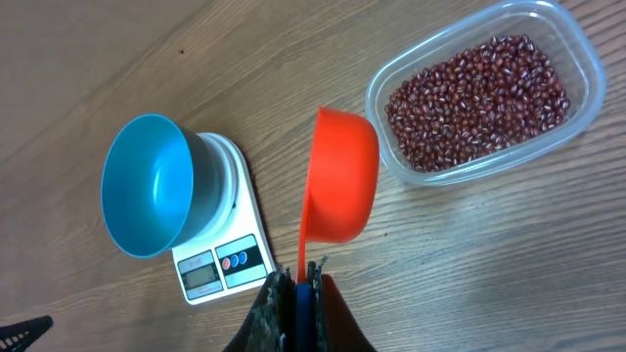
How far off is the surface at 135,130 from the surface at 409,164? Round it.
13 inches
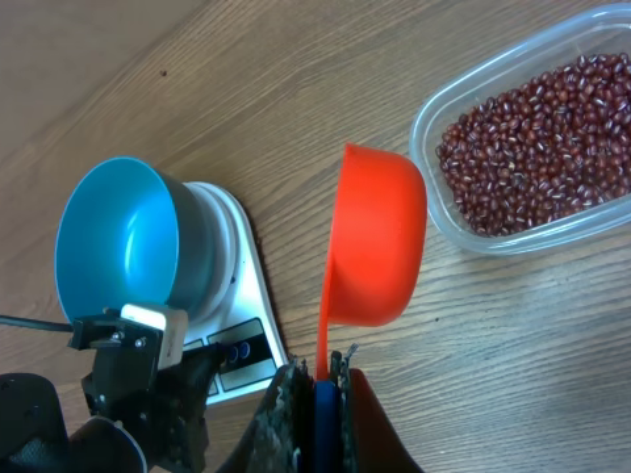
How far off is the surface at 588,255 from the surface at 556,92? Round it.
4 inches
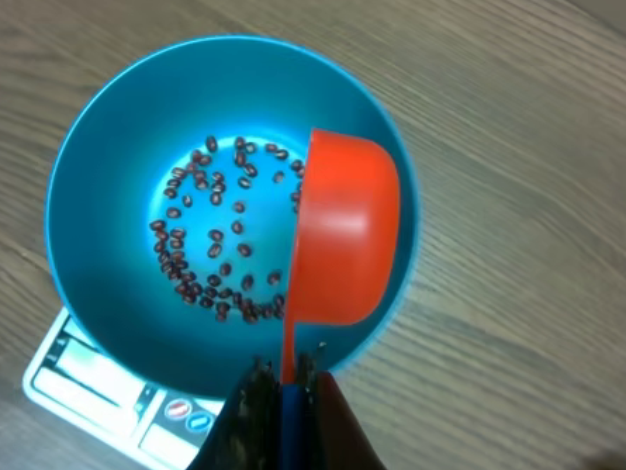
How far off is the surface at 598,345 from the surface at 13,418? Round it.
15 inches
